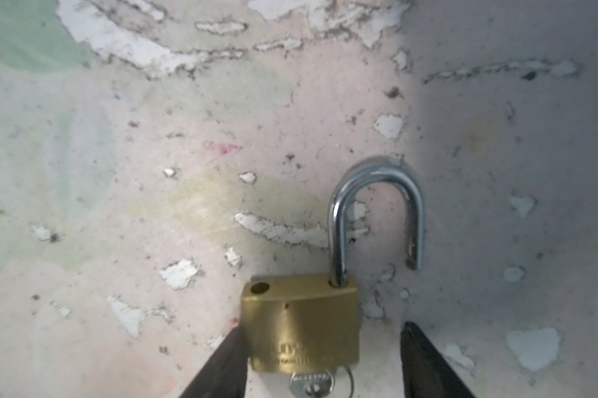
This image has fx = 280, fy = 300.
Q1. how far left-right is the brass padlock relative to the hand
Give it in centimeters. Answer in a sentence.
A1. Centering the tool tip on the brass padlock calls for a sideways translation of 0.5 cm to the left.

Q2. I want to know how far the brass padlock is from the camera. Give it in centimeters. Answer in a sentence.
A2. The range from the camera to the brass padlock is 8.3 cm.

Q3. How much do I need to move up or down, in my own frame, to center the gripper on the brass padlock (centimeters)? Answer in a sentence.
A3. The vertical component of the brass padlock's offset from the gripper axis, in the wrist image, is 1.6 cm up.

